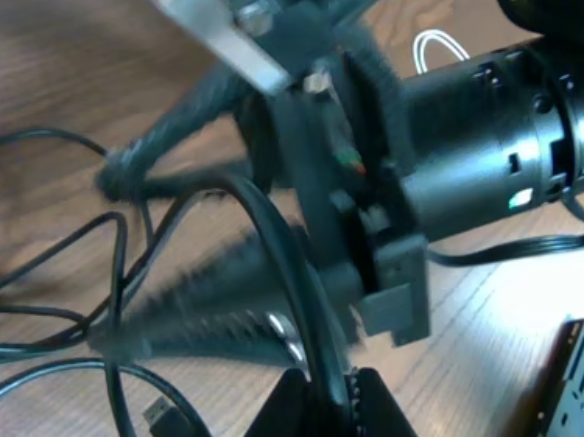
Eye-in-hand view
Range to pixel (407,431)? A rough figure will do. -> 7 centimeters
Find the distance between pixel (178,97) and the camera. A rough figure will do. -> 40 centimeters
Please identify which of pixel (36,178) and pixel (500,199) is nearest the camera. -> pixel (500,199)
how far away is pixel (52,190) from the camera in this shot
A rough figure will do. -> 32 centimeters
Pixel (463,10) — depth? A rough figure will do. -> 69 centimeters
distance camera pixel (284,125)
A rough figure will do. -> 14 centimeters
